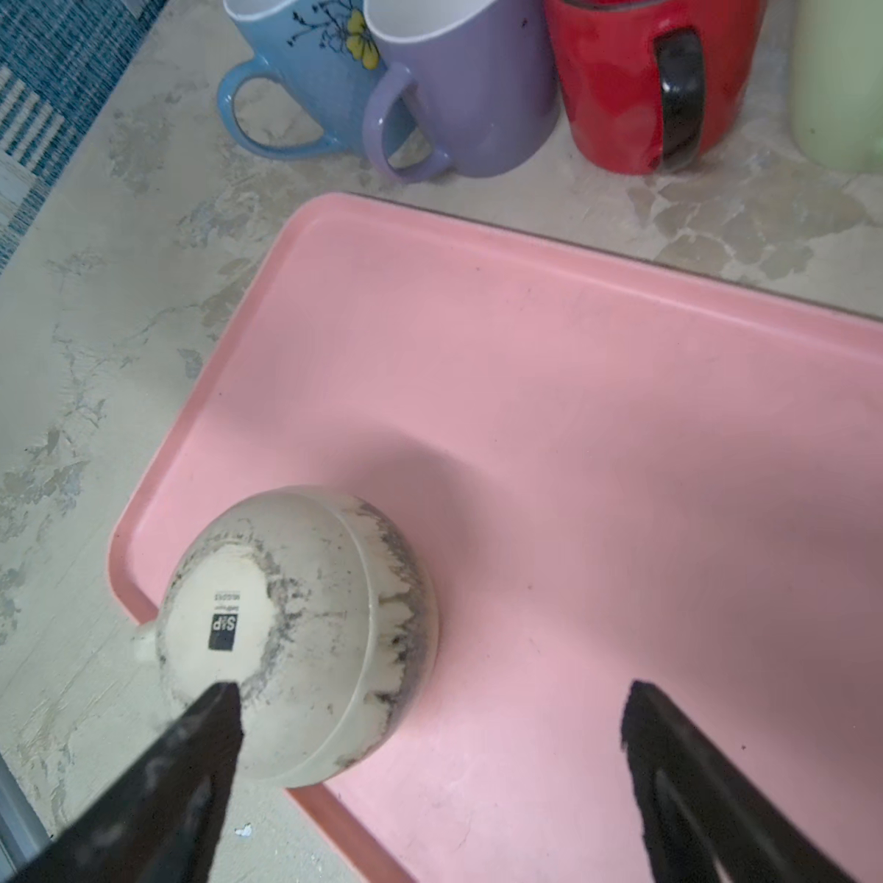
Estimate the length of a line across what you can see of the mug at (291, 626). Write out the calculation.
Real span ~ 9.0 cm
Endpoints: (197, 539), (396, 722)
Apparent span = sqrt((396 - 197)**2 + (722 - 539)**2) = 270 px
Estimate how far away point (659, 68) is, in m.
0.176
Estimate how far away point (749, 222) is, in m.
0.227
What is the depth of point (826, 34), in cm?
17.4
